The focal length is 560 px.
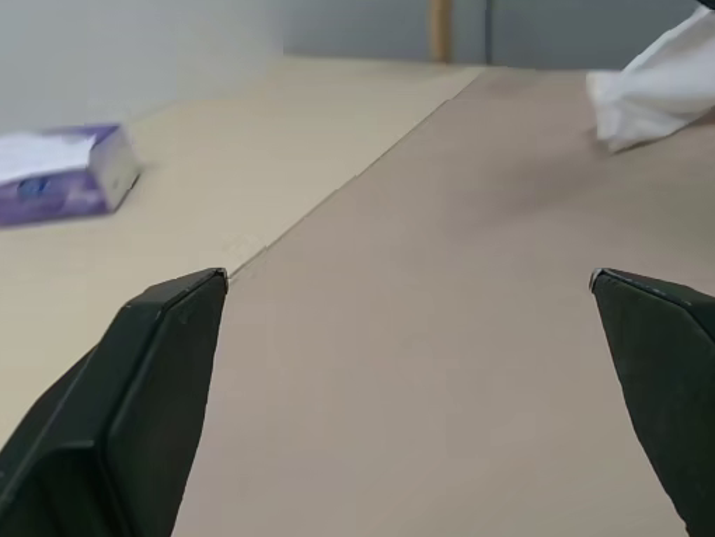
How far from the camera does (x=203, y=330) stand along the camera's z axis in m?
0.09

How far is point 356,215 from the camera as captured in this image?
44.2 centimetres

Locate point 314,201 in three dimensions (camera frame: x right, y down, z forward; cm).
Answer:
(-3.6, -5.7, 47.1)

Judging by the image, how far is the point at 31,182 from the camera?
469mm

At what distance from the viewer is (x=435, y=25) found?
0.81 metres

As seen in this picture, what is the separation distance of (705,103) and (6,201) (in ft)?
2.11

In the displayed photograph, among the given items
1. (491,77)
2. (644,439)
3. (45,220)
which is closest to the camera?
(644,439)

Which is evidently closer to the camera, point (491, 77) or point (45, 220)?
point (45, 220)

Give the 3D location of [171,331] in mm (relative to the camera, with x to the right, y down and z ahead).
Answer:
(-25, 9, 75)

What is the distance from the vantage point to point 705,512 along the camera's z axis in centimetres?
7.2

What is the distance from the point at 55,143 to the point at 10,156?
0.134 ft

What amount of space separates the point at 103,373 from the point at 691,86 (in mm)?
583

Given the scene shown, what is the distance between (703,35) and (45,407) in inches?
23.48

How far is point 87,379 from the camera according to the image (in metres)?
0.07

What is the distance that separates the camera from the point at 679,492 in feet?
0.26

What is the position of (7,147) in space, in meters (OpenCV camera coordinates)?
(-0.315, -0.109, 0.489)

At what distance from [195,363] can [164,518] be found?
2.2cm

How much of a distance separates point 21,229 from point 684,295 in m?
0.55

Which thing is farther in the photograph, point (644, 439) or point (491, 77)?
point (491, 77)

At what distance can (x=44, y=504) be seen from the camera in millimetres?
58

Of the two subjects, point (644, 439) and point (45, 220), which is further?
point (45, 220)

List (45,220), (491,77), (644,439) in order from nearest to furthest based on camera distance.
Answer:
1. (644,439)
2. (45,220)
3. (491,77)

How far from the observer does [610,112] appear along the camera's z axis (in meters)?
0.49
